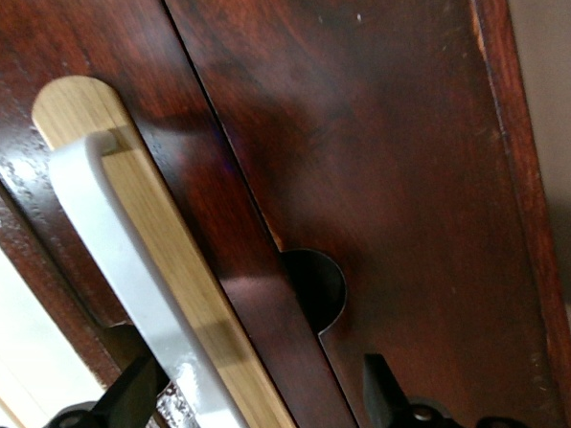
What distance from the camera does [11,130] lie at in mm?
132

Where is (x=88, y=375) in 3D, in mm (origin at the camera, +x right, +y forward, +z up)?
(-86, 159, -71)

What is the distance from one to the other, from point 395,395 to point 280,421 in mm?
79

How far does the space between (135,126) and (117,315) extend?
0.08 metres

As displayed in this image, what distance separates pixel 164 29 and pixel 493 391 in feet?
0.71

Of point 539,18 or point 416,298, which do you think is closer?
point 539,18

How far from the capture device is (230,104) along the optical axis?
135mm

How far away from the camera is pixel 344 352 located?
166 millimetres

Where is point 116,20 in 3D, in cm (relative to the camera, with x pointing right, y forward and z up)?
(-5.7, 12.6, 6.5)

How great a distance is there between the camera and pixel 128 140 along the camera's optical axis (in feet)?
0.43

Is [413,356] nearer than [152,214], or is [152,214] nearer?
[152,214]

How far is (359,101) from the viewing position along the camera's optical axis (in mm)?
140

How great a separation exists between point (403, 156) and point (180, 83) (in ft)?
0.29

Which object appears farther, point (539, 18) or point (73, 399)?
point (73, 399)

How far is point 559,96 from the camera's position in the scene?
0.13 metres

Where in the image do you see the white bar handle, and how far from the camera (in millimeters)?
(138, 288), 115 millimeters

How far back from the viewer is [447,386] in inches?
6.99

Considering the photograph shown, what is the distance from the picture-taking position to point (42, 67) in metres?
0.13
